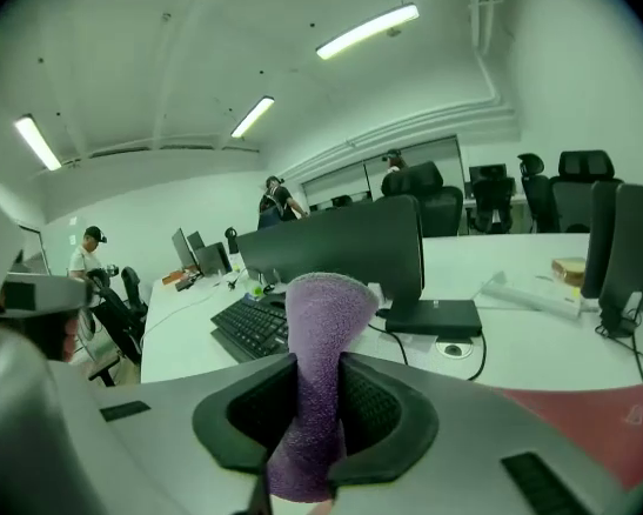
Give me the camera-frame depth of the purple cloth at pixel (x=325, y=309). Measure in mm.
Its depth is about 100 millimetres.
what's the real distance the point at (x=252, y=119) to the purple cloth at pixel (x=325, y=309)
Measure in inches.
It's about 134.8 inches.
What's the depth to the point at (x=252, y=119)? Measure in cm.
Estimated at 238.4 centimetres.
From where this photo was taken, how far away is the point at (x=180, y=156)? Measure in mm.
2934 millimetres, roughly.
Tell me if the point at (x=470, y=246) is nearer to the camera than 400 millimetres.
no
